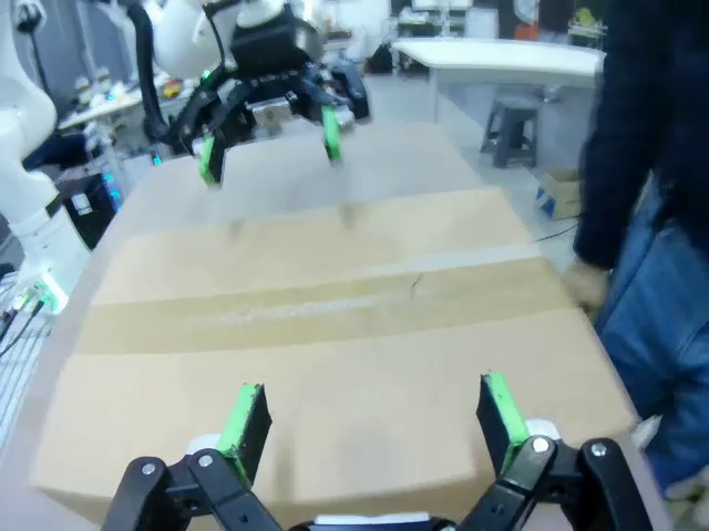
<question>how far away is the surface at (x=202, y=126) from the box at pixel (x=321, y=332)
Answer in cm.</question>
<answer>About 19.6 cm.</answer>
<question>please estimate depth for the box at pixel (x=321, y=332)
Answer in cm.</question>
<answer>About 21.7 cm.</answer>
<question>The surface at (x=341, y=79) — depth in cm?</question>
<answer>About 28.7 cm.</answer>
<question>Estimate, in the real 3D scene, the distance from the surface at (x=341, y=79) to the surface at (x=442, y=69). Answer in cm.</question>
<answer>About 111.1 cm.</answer>
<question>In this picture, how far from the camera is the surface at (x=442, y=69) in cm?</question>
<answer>About 120.2 cm.</answer>
